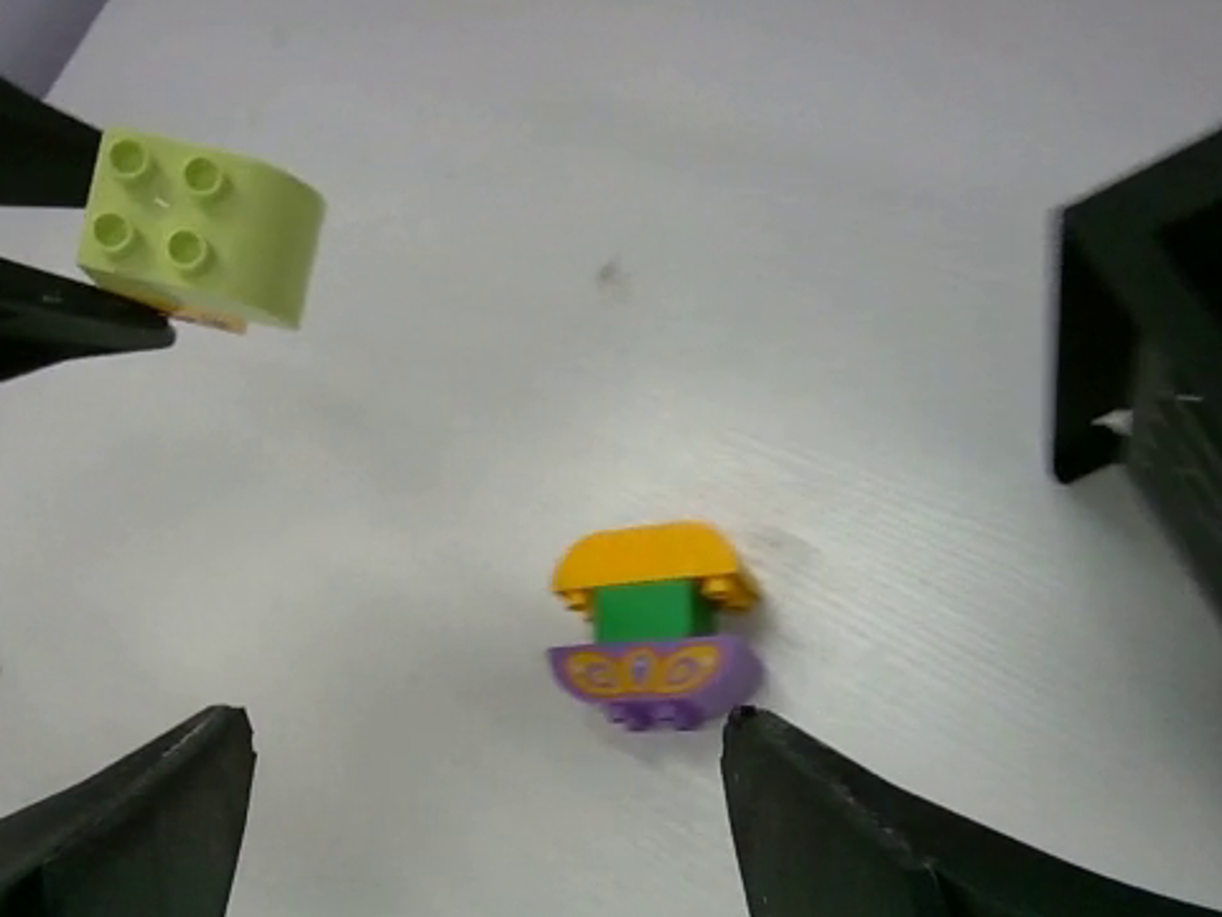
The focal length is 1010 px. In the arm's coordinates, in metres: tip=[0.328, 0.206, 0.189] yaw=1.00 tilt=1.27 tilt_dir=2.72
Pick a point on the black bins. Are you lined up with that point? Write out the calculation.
Black bins: at (1205, 413)
Spot straight below the gripper: (765, 858)
Error right in the image ≈ 0.112 m
Error up in the image ≈ 0.059 m
Image right, in the arm's axes = (cos(yaw), sin(yaw)) = (cos(1.00), sin(1.00)) = (0.540, 0.841)
Image up, in the arm's axes = (-sin(yaw), cos(yaw)) = (-0.841, 0.540)
Move = error right * image right + error up * image up = 0.112 * (0.540, 0.841) + 0.059 * (-0.841, 0.540) = (0.011, 0.126) m
Target = tip + move = (0.328, 0.206) + (0.011, 0.126) = (0.339, 0.332) m
Distance to move = sqrt(0.011^2 + 0.126^2) = 0.126 m
Lined up (within 0.02 m)? 0.126 >= 0.02, so no
